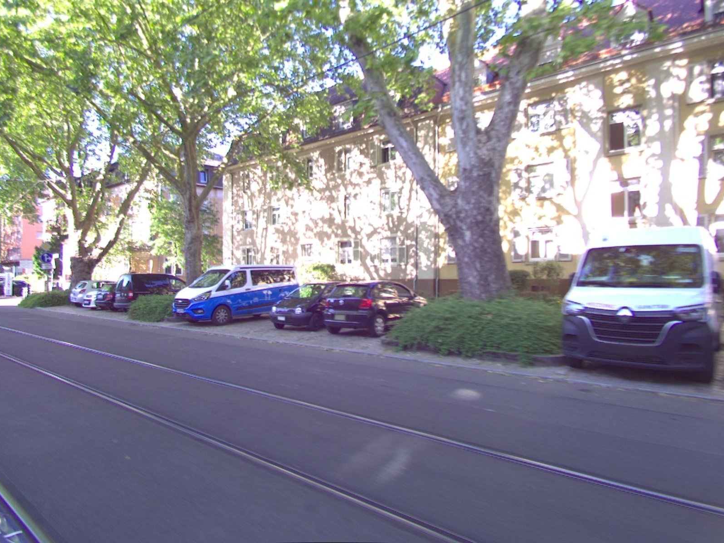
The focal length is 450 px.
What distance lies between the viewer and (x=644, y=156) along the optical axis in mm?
18960

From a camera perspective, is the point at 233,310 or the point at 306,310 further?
the point at 233,310

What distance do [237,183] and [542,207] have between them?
2339cm

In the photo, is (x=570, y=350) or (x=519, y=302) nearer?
(x=570, y=350)

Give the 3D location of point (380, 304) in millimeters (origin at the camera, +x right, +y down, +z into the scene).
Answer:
(464, 831, 11696)

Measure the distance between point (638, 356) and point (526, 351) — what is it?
1.83m

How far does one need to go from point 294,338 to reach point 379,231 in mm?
15688

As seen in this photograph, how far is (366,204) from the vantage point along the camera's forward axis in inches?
1082

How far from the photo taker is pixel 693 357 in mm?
6470

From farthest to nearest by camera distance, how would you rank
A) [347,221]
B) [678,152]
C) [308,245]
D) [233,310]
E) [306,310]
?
[308,245] > [347,221] > [678,152] > [233,310] > [306,310]

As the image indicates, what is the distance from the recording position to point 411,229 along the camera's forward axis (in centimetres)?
2546

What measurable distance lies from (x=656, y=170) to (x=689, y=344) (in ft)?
48.7

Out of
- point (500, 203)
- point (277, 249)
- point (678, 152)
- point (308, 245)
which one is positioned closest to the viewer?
point (500, 203)

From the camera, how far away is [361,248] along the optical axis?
90.7ft

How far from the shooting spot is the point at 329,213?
29295 mm

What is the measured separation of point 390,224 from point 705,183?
14171mm

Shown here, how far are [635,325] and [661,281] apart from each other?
2.54 ft

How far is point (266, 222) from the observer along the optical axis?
3305cm

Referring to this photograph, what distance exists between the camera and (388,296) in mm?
12299

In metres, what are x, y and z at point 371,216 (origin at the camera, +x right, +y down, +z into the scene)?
(0.56, -3.21, 27.14)

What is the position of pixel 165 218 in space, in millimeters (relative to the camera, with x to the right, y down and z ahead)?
(-17579, -4608, 39392)

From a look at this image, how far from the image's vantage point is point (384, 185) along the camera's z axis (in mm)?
26599

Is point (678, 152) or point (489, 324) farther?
point (678, 152)
